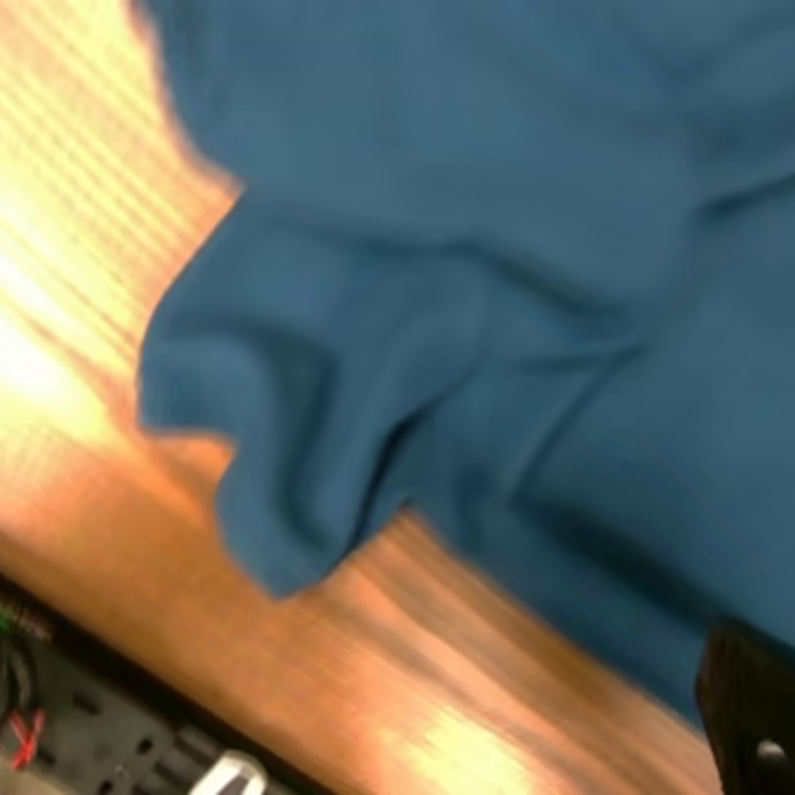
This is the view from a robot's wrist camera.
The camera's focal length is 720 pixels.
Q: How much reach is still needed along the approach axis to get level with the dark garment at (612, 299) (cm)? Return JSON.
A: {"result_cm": 20.7}
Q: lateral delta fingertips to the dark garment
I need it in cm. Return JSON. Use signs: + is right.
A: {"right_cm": 10.4}
